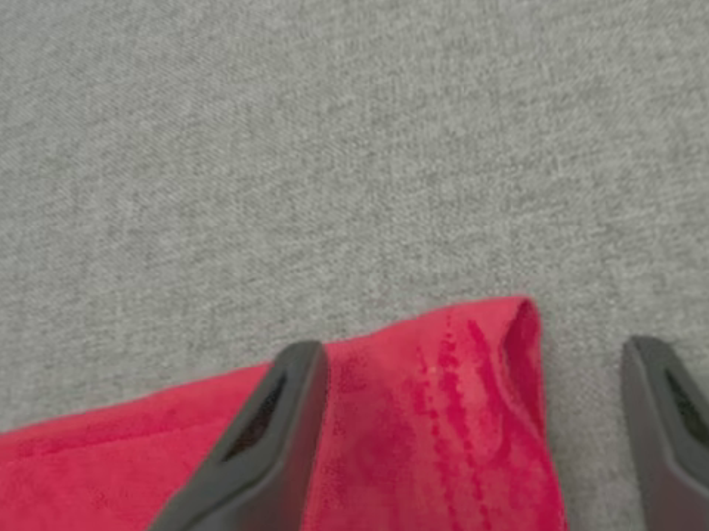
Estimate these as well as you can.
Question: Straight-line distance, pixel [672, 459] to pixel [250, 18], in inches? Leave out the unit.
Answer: 5

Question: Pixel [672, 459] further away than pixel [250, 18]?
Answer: Nope.

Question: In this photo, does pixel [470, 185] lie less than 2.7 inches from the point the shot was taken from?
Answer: Nope.

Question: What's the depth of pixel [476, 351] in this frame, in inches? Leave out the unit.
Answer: 4

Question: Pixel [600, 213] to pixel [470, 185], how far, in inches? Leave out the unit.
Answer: 1

